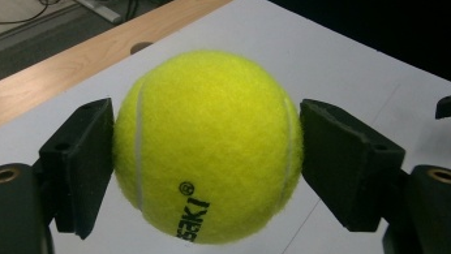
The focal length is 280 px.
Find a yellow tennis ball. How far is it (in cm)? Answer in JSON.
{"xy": [207, 146], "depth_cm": 8.4}
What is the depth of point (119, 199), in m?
0.259
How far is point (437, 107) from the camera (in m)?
0.298
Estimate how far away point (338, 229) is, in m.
0.257
